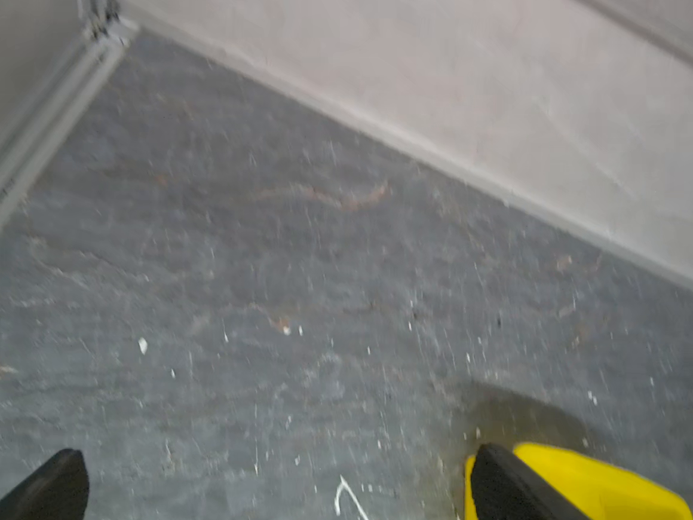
**Question:** Estimate depth: the point at x=545, y=94. Roughly is fine. Spell it out.
**Answer:** fifty centimetres

**Question:** What margin of depth does the point at x=91, y=0 have over the point at x=142, y=363? Roughly is fine. Spell it out.
**Answer:** ten centimetres

**Question:** Between the point at x=422, y=332 and the point at x=539, y=17, how far is it? Roughly is fine. Spell it out.
**Answer:** thirty-two centimetres

**Question:** Tell me the distance from the viewpoint to the point at x=101, y=434. Roughly is fine. Spell it out.
**Answer:** twenty-eight centimetres

**Question:** In this image, which is closer: the point at x=539, y=17 or the point at x=58, y=446?
**Answer:** the point at x=58, y=446

**Question:** Give me the depth of the point at x=422, y=332. Roughly is fine. Spell it out.
**Answer:** forty-five centimetres

